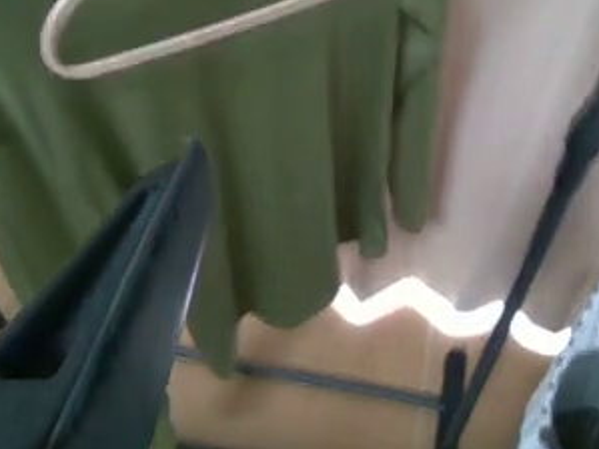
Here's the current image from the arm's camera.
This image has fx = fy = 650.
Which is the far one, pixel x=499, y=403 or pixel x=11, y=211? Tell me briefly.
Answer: The more distant is pixel x=499, y=403.
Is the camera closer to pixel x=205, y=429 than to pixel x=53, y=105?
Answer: nope
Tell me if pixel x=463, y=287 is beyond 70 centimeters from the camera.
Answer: yep
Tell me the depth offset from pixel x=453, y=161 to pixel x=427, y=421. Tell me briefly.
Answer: Close to 18.9 centimeters.
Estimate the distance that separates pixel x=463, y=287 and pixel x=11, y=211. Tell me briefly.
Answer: About 89.5 centimeters.
